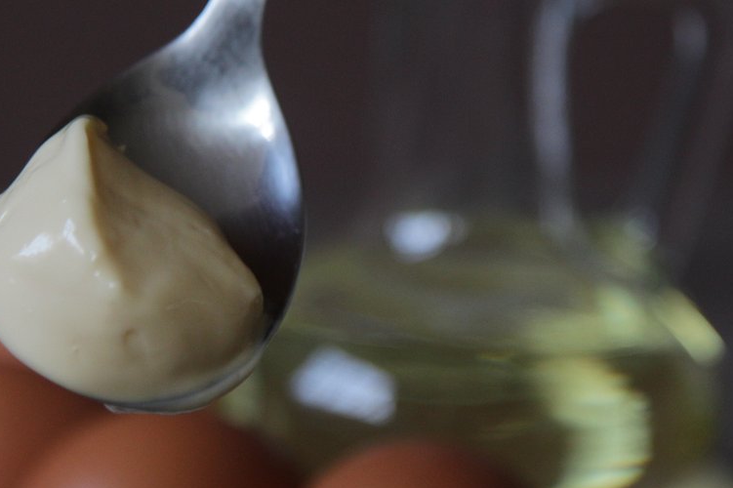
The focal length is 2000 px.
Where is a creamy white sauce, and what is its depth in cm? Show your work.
Position in the image: (112, 275)
Edge pixels: (2, 193), (232, 369)
Apparent size = √((232 − 2)² + (369 − 193)²) = 290 px
Actual size ≈ 3.8 cm
Depth = focal length × actual size ÷ apparent size = 2000 × 3.8 ÷ 290 = 26.2 cm
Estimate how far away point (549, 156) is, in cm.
36.7
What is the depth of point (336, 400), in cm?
33.9
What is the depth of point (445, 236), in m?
0.369
